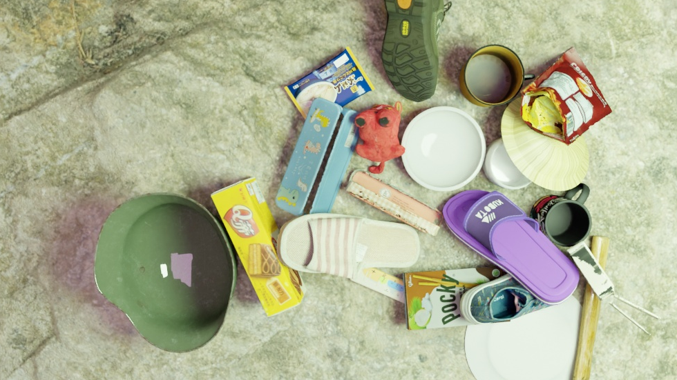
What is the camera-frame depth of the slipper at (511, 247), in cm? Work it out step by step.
Edges: (451, 197), (574, 291)
Physical span parallel to the image plane ≈ 26.2 cm
Apparent span = √((574 − 451)² + (291 − 197)²) = 155 px
Focal length ≈ 630 px
Distance = focal length × physical span / apparent span = 630 × 26.2 / 155 = 106.5 cm
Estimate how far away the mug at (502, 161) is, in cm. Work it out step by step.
Edges: (491, 142), (523, 188)
Physical span parallel to the image plane ≈ 9.9 cm
Apparent span = √((523 − 491)² + (188 − 142)²) = 56 px
Distance = focal length × physical span / apparent span = 630 × 9.9 / 56 = 111.4 cm
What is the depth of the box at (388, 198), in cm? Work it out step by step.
Edges: (348, 178), (440, 227)
Physical span parallel to the image plane ≈ 18.5 cm
Apparent span = √((440 − 348)² + (227 − 178)²) = 104 px
Distance = focal length × physical span / apparent span = 630 × 18.5 / 104 = 112.1 cm
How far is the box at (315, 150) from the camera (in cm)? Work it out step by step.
Edges: (339, 105), (297, 215)
Physical span parallel to the image plane ≈ 20.8 cm
Apparent span = √((339 − 297)² + (215 − 105)²) = 118 px
Distance = focal length × physical span / apparent span = 630 × 20.8 / 118 = 111.1 cm
